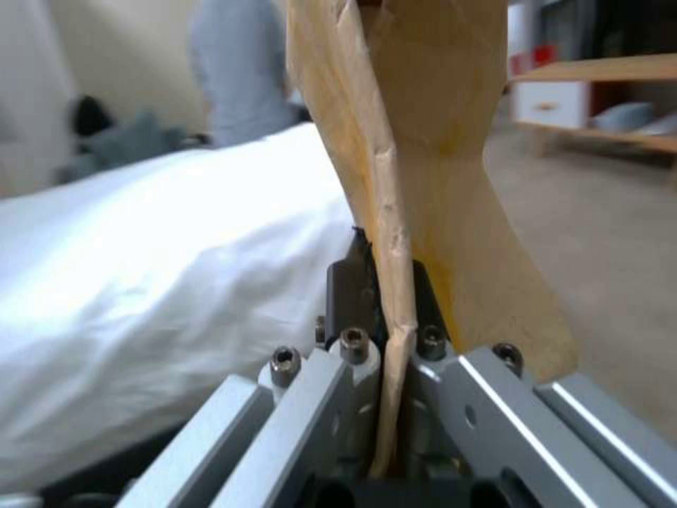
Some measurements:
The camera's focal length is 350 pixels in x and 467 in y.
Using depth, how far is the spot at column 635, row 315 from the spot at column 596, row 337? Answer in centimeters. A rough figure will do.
approx 15 centimeters
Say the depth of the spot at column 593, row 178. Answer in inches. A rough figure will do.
70 inches from the camera.
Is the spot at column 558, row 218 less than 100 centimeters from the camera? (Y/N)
N
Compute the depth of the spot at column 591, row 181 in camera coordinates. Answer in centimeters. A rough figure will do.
About 177 centimeters from the camera.
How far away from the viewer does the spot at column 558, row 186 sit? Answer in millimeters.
Approximately 1819 millimeters.
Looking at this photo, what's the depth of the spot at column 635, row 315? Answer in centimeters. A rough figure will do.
It's about 104 centimeters away.
